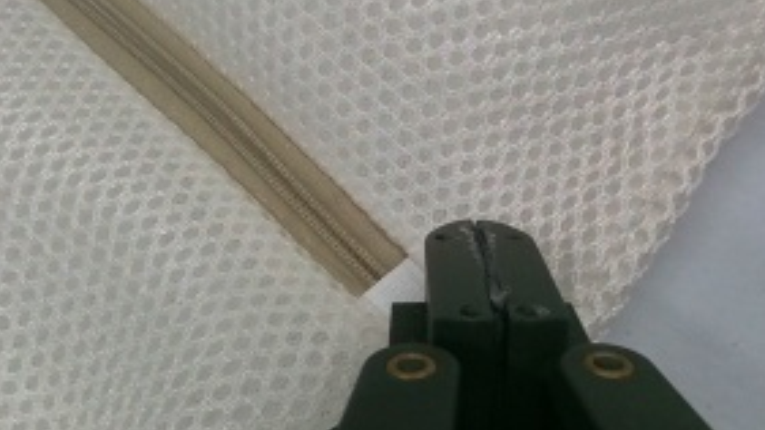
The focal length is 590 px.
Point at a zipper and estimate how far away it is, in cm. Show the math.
Pixel: (202, 107)
Endpoints: (180, 126), (225, 78)
Size in pixels = √((225 − 180)² + (126 − 78)²) = 66 px
Physical size ≈ 1.3 cm
Depth = focal length × physical size ÷ size in pixels = 590 × 1.3 ÷ 66 = 11.6 cm
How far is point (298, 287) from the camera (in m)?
0.10
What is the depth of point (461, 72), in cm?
10.2
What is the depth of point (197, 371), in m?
0.10
